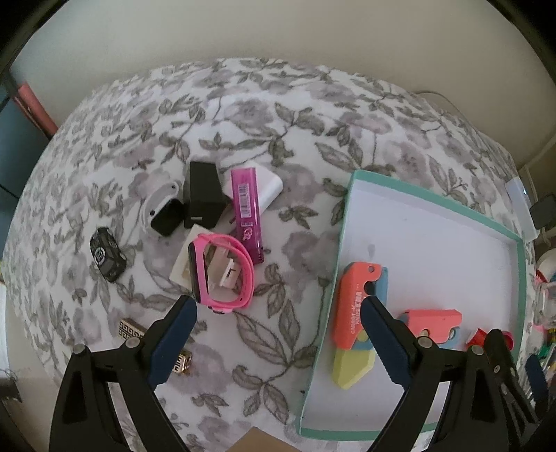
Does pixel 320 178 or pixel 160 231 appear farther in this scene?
pixel 320 178

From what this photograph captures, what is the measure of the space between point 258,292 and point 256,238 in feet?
0.15

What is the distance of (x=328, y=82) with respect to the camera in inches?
10.75

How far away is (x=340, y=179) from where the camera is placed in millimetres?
213

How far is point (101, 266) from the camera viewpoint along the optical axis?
165 mm

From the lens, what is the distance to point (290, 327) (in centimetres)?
17.1

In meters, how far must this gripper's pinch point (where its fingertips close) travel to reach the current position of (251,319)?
0.06

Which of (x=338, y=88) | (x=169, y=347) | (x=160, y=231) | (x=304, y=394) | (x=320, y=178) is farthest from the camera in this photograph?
(x=338, y=88)

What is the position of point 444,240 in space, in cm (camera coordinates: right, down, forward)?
(18.4, 0.2, 18.3)

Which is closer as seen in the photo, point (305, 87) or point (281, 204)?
point (281, 204)

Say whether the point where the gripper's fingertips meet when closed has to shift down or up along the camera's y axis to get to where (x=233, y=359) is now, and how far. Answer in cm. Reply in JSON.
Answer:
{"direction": "down", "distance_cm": 7.1}

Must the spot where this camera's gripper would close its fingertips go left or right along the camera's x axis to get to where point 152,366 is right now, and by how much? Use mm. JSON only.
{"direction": "left", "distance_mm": 45}

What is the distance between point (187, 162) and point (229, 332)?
195mm

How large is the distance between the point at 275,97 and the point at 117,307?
0.34 m

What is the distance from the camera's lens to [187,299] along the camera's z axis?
100 millimetres

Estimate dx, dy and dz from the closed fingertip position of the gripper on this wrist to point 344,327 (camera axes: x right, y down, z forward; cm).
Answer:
(5.1, 3.2, 1.5)

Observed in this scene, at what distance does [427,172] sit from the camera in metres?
0.21

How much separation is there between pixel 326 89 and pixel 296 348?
347 millimetres

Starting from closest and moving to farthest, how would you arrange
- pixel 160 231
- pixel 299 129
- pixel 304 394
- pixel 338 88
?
pixel 304 394 → pixel 160 231 → pixel 299 129 → pixel 338 88

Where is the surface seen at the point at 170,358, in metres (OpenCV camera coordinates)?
(-0.046, 0.051, 0.073)

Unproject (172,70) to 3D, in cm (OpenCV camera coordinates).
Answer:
(-24.1, -38.8, 33.2)

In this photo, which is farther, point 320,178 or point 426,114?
point 426,114

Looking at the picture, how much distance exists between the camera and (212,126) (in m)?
0.24

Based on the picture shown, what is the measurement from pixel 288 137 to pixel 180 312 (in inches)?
8.63

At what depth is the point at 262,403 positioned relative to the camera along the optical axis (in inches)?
5.83

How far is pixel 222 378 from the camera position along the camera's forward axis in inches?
6.17

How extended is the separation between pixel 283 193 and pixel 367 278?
0.12 meters
